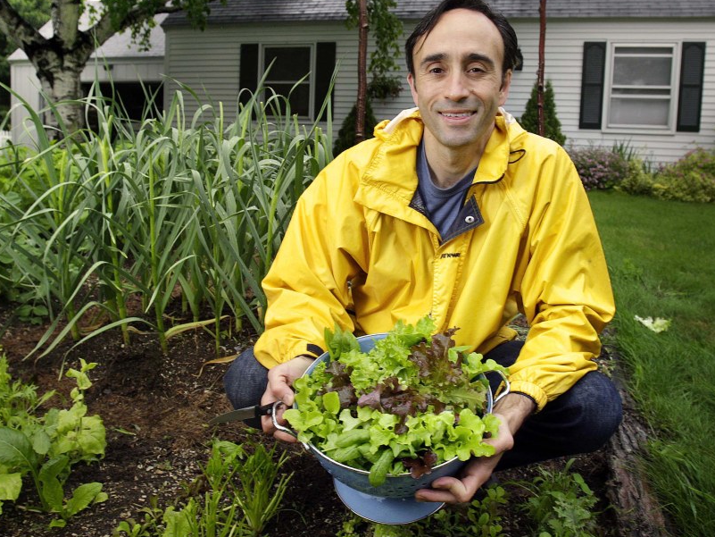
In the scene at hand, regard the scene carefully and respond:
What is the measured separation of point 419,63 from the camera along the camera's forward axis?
1830 mm

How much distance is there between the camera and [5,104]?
27213mm

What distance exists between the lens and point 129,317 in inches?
95.7

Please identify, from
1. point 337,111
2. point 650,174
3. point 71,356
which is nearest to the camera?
point 71,356

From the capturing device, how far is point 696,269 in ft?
16.0

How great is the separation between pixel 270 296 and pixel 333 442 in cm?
62

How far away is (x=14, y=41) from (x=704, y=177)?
10.0 metres

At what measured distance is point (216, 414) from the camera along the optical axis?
210cm

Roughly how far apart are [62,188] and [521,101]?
36.3 ft

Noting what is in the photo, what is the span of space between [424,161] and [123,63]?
15615mm

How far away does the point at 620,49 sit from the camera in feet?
39.7

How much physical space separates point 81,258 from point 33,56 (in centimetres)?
681

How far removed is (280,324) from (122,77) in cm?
1574

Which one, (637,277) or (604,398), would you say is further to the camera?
(637,277)

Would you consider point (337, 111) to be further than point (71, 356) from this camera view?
Yes

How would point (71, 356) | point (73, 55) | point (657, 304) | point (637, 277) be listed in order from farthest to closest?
point (73, 55) > point (637, 277) > point (657, 304) > point (71, 356)

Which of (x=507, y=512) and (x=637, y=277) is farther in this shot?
(x=637, y=277)

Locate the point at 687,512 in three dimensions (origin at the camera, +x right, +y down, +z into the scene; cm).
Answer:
(80, 59, 164)

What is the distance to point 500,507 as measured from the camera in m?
1.78

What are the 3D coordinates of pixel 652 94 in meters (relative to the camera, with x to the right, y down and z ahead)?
(5.46, -3.24, 12.41)

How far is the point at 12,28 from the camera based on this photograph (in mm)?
8022

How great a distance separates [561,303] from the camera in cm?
166

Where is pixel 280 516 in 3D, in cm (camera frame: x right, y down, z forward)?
(-20, 64, 167)
